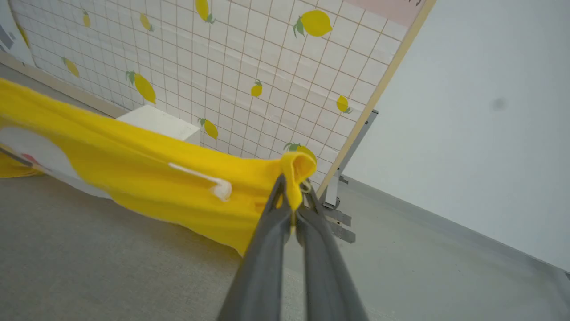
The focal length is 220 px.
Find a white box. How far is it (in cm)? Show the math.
Location: (158, 125)
Opposite edges: (131, 111), (197, 131)
Apparent span = √((197 - 131)² + (131 - 111)²) = 69 px
True span ≈ 22.7 cm
Distance from the camera = focal length × true span / apparent span = 220 × 22.7 / 69 = 72.4 cm
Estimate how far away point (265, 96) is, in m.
0.607
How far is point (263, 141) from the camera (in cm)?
69.4
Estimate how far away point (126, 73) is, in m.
0.702
